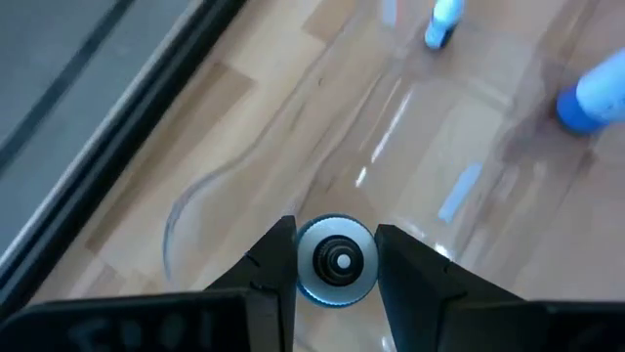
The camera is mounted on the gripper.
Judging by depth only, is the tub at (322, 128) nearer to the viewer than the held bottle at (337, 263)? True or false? False.
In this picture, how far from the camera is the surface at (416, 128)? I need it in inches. 8.7 in.
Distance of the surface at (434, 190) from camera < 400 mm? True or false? True.
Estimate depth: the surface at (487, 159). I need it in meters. 0.212 m.
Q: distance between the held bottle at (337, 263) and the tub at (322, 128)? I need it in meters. 0.149 m.
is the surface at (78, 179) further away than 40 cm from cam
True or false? False.
